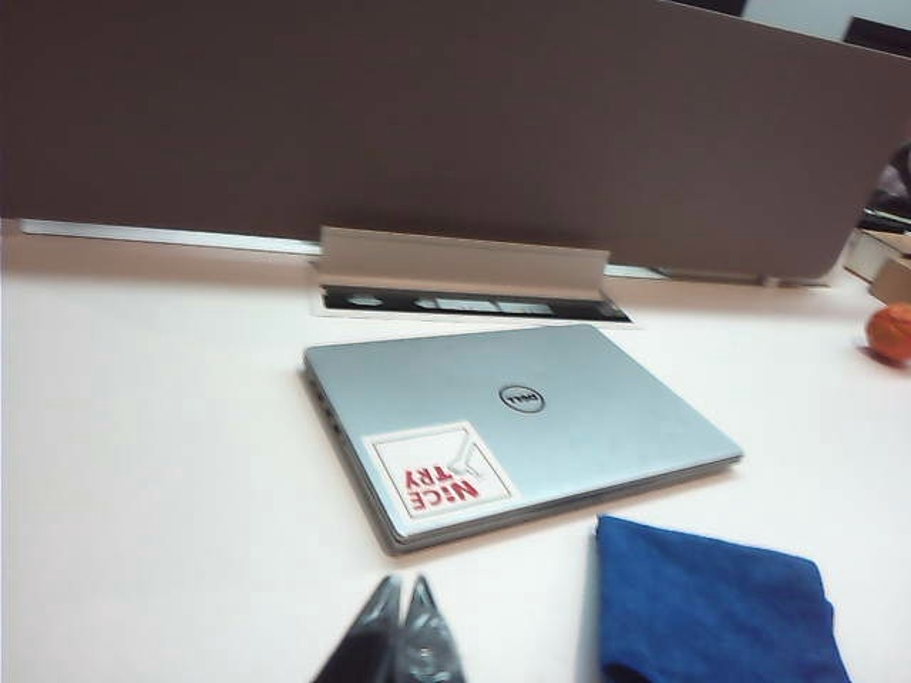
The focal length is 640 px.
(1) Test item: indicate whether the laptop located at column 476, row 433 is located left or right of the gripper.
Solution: Right, that's it.
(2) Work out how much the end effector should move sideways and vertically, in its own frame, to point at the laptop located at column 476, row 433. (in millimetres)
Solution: Move the gripper 13 mm right and 229 mm down.
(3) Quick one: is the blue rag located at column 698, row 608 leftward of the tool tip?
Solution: nope
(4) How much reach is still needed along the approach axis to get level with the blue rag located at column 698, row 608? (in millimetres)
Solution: 211 mm ahead.
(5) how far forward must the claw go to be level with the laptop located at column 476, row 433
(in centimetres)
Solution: That'd be 34.5 cm.
